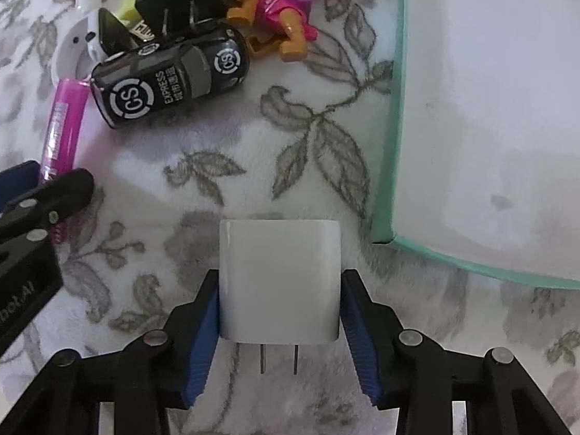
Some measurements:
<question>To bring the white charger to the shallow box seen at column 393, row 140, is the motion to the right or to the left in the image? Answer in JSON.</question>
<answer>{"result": "right"}</answer>
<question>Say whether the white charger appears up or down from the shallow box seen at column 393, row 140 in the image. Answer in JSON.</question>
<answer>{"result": "down"}</answer>
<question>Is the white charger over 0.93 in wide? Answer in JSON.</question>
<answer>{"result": true}</answer>
